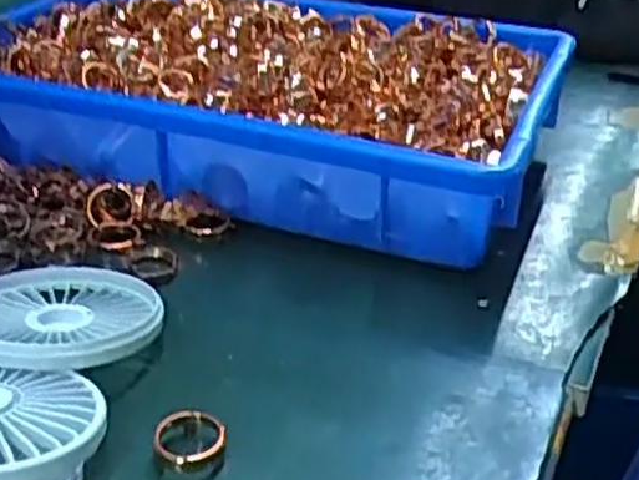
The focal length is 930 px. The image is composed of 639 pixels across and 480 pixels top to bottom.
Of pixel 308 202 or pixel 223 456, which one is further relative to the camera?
pixel 308 202

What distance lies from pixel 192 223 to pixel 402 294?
0.11 m

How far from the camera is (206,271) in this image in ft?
1.50

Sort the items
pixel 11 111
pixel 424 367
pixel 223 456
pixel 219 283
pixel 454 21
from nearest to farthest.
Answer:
1. pixel 223 456
2. pixel 424 367
3. pixel 219 283
4. pixel 11 111
5. pixel 454 21

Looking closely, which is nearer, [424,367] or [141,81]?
[424,367]

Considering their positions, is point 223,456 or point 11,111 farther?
point 11,111

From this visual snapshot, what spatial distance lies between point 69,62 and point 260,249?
176 millimetres

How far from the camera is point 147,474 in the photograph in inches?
13.73

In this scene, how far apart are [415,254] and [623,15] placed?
1.231ft

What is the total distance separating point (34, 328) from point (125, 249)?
7.7cm

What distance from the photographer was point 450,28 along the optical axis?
0.57m

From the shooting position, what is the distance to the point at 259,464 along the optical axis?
1.155 ft

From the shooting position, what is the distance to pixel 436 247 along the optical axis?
45.5 centimetres

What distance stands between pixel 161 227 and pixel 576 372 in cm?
21.3

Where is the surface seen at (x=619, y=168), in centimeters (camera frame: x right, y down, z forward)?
(18.3, -4.3, 57.7)

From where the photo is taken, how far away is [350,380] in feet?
1.30

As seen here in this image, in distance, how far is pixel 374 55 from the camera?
56.2 centimetres

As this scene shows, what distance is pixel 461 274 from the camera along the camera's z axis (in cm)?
46.2

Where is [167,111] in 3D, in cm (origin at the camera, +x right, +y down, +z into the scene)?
(-7.5, -6.3, 45.8)

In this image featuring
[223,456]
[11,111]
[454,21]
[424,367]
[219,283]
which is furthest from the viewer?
[454,21]

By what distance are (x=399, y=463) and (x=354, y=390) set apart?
0.05 m

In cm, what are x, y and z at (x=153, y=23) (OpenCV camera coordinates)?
(-10.3, -13.5, 58.0)

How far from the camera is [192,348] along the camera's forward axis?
39.8 cm
